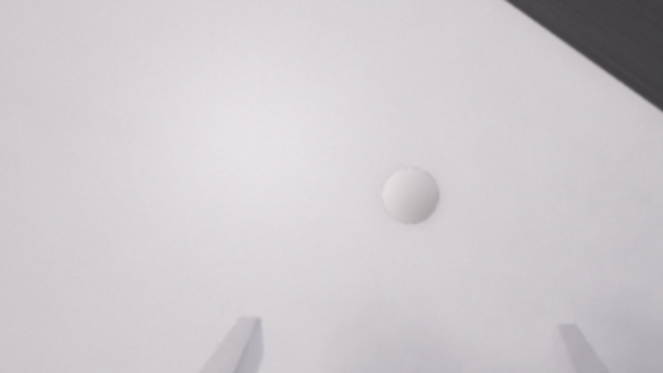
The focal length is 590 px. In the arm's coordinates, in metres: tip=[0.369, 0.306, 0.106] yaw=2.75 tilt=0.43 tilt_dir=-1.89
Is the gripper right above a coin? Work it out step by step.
Coin: at (410, 195)
Where the gripper would land: (413, 298)
Offset right in the image ≈ -0.001 m
Offset up in the image ≈ 0.042 m
Image right, in the arm's axes = (cos(yaw), sin(yaw)) = (cos(2.75), sin(2.75)) = (-0.924, 0.382)
Image up, in the arm's axes = (-sin(yaw), cos(yaw)) = (-0.382, -0.924)
Move = offset right × image right + offset up × image up = -0.001 × (-0.924, 0.382) + 0.042 × (-0.382, -0.924) = (-0.015, -0.039) m
New position = tip + move = (0.369, 0.306) + (-0.015, -0.039) = (0.354, 0.267) m
Distance to move = √((-0.015)² + (-0.039)²) = 0.042 m
Lined up (within 0.02 m)? 0.042 ≥ 0.02, so no
